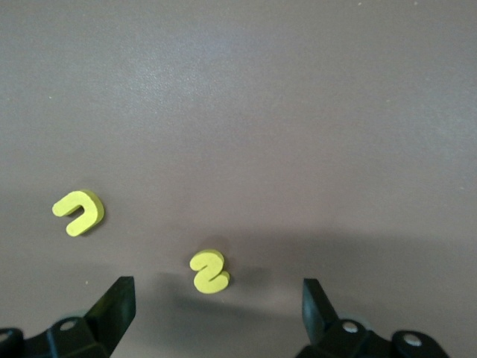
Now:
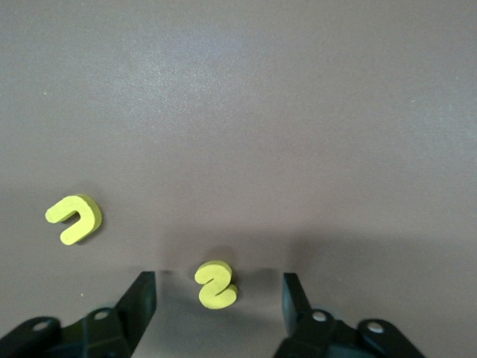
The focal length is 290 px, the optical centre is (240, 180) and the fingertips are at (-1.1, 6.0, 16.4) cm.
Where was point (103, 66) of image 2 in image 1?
[103, 71]
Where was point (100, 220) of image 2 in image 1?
[103, 213]
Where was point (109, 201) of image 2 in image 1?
[111, 196]
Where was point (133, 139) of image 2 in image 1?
[131, 139]
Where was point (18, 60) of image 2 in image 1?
[25, 66]
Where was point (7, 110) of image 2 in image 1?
[15, 113]
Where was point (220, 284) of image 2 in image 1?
[213, 271]
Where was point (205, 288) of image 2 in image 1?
[199, 274]
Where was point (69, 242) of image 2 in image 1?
[74, 234]
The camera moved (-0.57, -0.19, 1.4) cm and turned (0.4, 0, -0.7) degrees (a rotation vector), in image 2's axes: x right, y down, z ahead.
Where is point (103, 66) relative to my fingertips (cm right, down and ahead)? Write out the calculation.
Match in image 1: (103, 71)
Lens distortion: small
Without the rotation = (103, 71) rotated by (-0.4, 0, 0.7) degrees = (105, 72)
Disparity in y = 72 - 66 = 6 px, too small to triangulate
Depth by eye ≈ 15.9 cm
Right of the camera = (x - centre x) × depth / focal length = (103 - 240) × 15.9 / 290 = -7.5 cm
Down from the camera = (y - centre y) × depth / focal length = (66 - 180) × 15.9 / 290 = -6.3 cm
Offset = (right, down, depth) - fingertips = (-7.5, -6.3, 15.9) - (-1.1, 6.0, 16.4) = (-6.4, -12.3, -0.5) cm
Between the fingers? no
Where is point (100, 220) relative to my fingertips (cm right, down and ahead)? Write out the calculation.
Match in image 1: (103, 213)
Lens distortion: small
Without the rotation = (103, 213) rotated by (-0.4, 0, 0.7) degrees = (102, 213)
Disparity in y = 213 - 220 = -7 px, too small to triangulate
Depth by eye ≈ 16.2 cm
Right of the camera = (x - centre x) × depth / focal length = (100 - 240) × 16.2 / 290 = -7.8 cm
Down from the camera = (y - centre y) × depth / focal length = (220 - 180) × 16.2 / 290 = 2.2 cm
Offset = (right, down, depth) - fingertips = (-7.8, 2.2, 16.2) - (-1.1, 6.0, 16.4) = (-6.7, -3.8, -0.2) cm
Between the fingers? no
